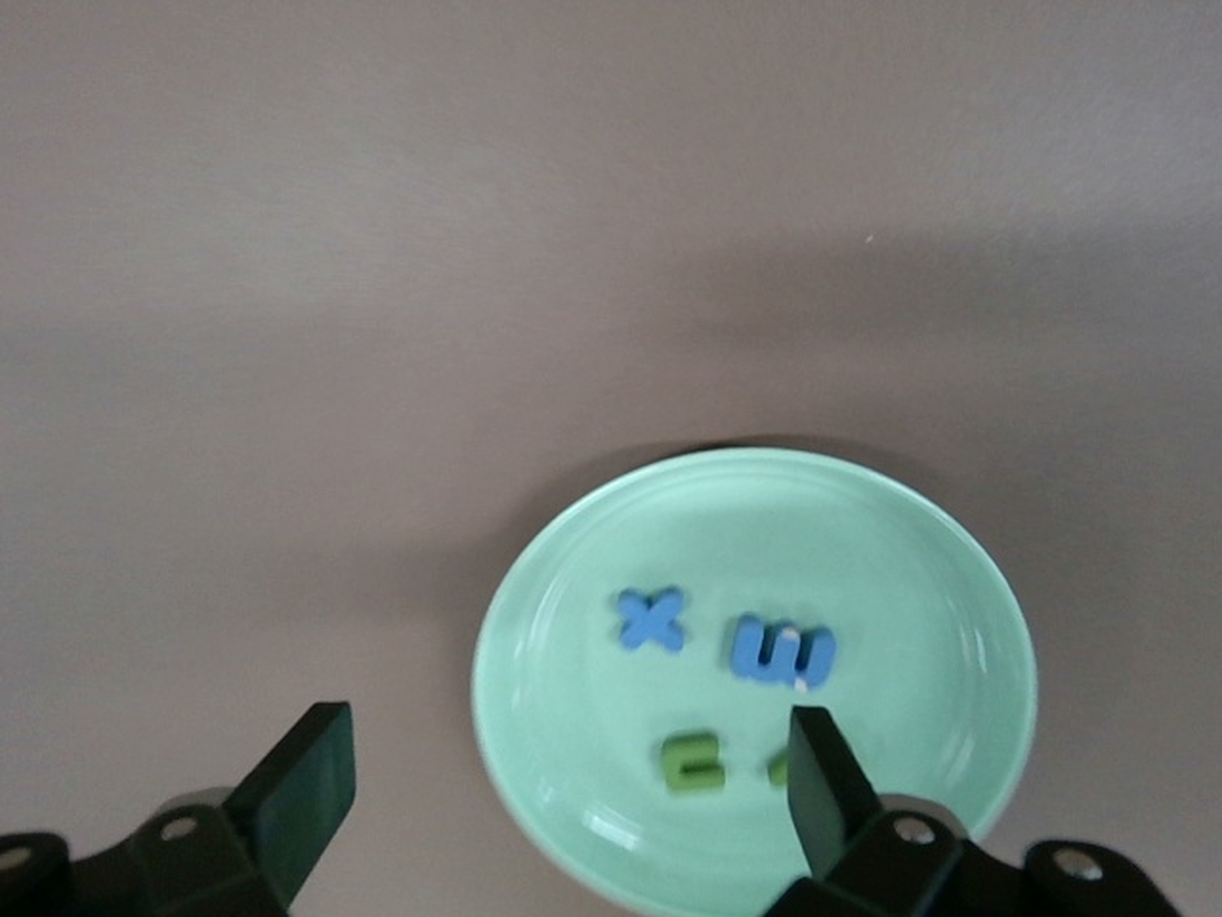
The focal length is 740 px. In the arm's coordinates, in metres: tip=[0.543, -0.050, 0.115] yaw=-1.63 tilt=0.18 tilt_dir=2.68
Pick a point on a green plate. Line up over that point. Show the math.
Green plate: pixel (808, 539)
Where the gripper would land: (610, 556)
Error right in the image ≈ 0.073 m
Error up in the image ≈ 0.007 m
Image right, in the arm's axes = (cos(yaw), sin(yaw)) = (cos(-1.63), sin(-1.63)) = (-0.059, -0.998)
Image up, in the arm's axes = (-sin(yaw), cos(yaw)) = (0.998, -0.059)
Move = error right × image right + error up × image up = 0.073 × (-0.059, -0.998) + 0.007 × (0.998, -0.059) = (0.003, -0.073) m
Goal = tip + move = (0.543, -0.050) + (0.003, -0.073) = (0.546, -0.123) m
Length of the move = √(0.003² + (-0.073)²) = 0.073 m
Lined up before the move (within 0.02 m)? 0.073 ≥ 0.02, so no
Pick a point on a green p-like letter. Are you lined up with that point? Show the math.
Green p-like letter: pixel (694, 768)
Where the gripper would land: (610, 556)
Error right in the image ≈ 0.031 m
Error up in the image ≈ -0.090 m
Image right, in the arm's axes = (cos(yaw), sin(yaw)) = (cos(-1.63), sin(-1.63)) = (-0.059, -0.998)
Image up, in the arm's axes = (-sin(yaw), cos(yaw)) = (0.998, -0.059)
Move = error right × image right + error up × image up = 0.031 × (-0.059, -0.998) + (-0.090) × (0.998, -0.059) = (-0.092, -0.026) m
Goal = tip + move = (0.543, -0.050) + (-0.092, -0.026) = (0.451, -0.076) m
Length of the move = √((-0.092)² + (-0.026)²) = 0.096 m
Lined up (within 0.02 m)? 0.096 ≥ 0.02, so no
